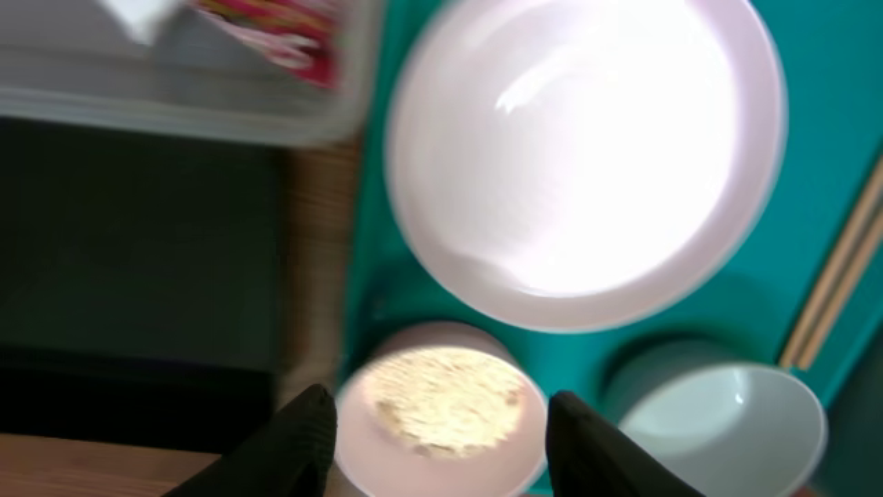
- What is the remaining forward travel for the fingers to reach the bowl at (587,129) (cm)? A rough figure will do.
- Approx. 16 centimetres.
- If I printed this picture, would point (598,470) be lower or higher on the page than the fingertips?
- Lower.
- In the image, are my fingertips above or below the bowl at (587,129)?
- Below.
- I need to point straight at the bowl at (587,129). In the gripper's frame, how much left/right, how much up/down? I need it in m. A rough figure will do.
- Right 0.07 metres, up 0.03 metres.
